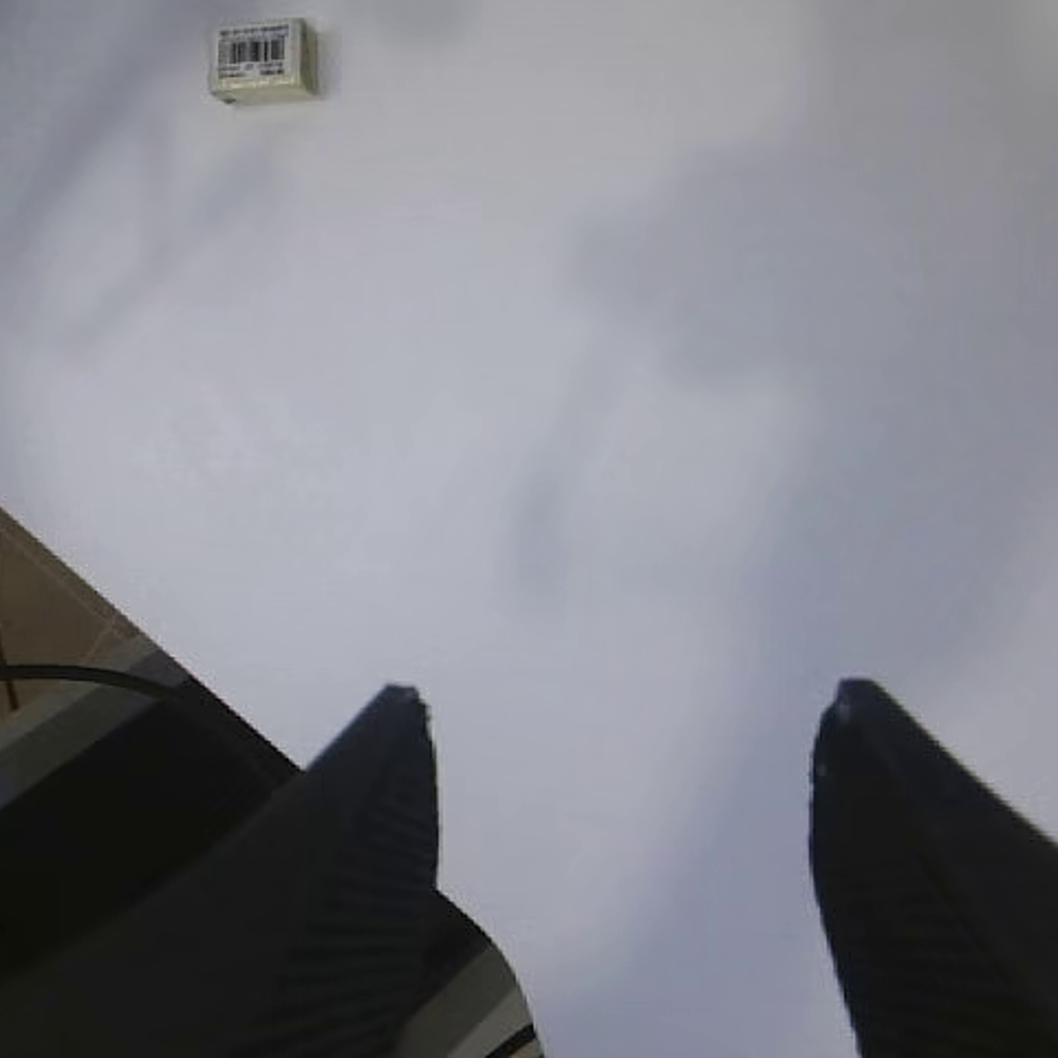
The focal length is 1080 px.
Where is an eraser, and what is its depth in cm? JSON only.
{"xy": [263, 58], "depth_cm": 34.7}
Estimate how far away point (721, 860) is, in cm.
32.3
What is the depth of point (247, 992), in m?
0.07
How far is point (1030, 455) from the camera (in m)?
0.31
